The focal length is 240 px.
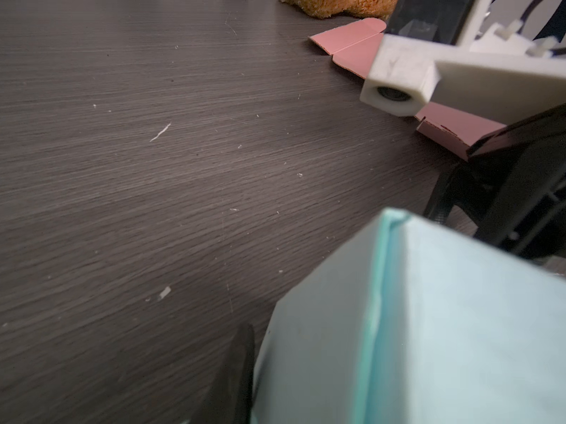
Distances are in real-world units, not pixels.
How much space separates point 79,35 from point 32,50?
44mm

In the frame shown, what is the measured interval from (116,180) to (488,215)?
0.659 ft

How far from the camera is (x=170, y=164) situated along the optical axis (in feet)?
0.55

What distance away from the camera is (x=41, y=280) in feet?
0.38

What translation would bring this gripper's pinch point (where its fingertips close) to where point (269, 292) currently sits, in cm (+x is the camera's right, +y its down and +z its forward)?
(-0.3, -0.4, 4.3)

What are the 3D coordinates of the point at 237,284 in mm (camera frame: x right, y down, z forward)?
(-26, 38, 136)

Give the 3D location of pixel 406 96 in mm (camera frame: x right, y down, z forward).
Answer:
(62, -55, 120)

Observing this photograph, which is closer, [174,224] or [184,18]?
[174,224]

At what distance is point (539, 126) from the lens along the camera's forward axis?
105mm

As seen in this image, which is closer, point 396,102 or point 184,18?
point 396,102

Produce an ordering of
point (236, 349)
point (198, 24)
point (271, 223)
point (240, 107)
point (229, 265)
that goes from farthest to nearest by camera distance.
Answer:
point (198, 24) > point (240, 107) > point (271, 223) > point (229, 265) > point (236, 349)

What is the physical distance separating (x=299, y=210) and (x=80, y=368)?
138 millimetres

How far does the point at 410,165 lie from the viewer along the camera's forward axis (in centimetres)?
22.5

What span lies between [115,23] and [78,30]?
3.7 cm

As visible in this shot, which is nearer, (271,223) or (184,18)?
(271,223)

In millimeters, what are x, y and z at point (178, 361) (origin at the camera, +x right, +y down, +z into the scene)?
(-50, 66, 113)

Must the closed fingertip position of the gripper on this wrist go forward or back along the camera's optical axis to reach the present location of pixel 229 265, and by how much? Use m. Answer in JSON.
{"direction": "forward", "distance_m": 0.045}

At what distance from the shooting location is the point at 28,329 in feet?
0.34

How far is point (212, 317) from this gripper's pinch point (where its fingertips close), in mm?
44

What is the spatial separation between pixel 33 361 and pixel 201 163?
12.8 centimetres

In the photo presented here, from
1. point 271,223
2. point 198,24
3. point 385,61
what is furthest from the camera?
point 198,24

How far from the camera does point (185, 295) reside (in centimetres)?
12.7

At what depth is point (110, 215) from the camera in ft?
0.46

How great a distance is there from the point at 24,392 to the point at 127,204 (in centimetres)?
8.9

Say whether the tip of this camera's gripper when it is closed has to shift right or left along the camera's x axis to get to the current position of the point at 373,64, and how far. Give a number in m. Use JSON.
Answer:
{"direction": "right", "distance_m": 0.048}

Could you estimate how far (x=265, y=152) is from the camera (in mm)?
193

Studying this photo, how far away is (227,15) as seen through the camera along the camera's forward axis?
11.95 inches
